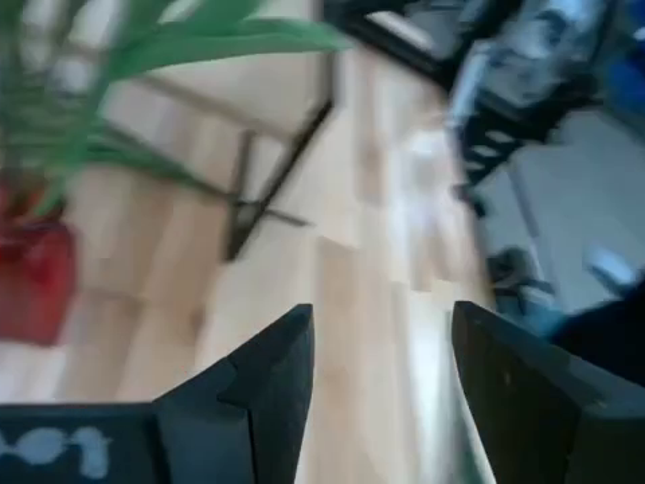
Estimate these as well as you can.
### Report the depth value at the spot at pixel (157, 292). Measure in inches.
Roughly 12.8 inches

### Tell me if the spot at pixel (350, 145) is beyond 31 inches from the camera.
No

### Find the distance between the spot at pixel (616, 120) and the camera. Measure in inches.
Roughly 175.7 inches

